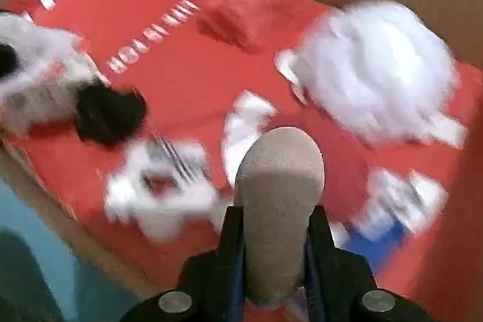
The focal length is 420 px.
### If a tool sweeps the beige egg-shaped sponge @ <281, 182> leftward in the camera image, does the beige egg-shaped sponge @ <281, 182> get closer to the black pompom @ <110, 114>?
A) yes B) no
A

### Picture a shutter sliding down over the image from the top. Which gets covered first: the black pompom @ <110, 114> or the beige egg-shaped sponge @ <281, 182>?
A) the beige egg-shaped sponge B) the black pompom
B

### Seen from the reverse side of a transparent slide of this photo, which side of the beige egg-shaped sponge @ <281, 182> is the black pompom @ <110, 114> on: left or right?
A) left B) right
B

